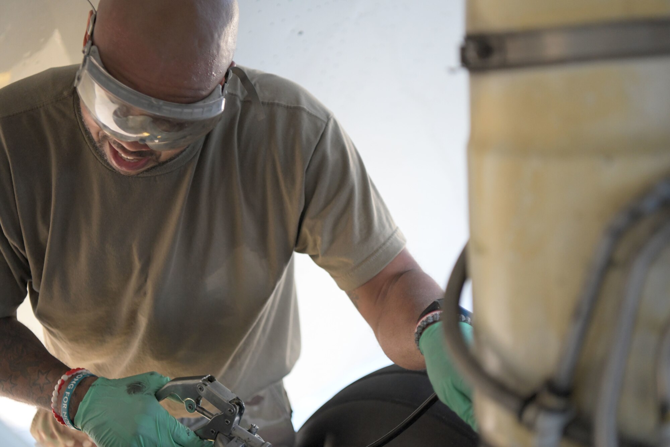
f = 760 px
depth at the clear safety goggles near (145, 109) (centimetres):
85
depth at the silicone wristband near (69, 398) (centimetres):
93
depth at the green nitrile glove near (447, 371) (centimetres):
77
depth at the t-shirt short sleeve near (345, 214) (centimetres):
106
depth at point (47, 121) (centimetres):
98
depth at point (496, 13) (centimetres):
43
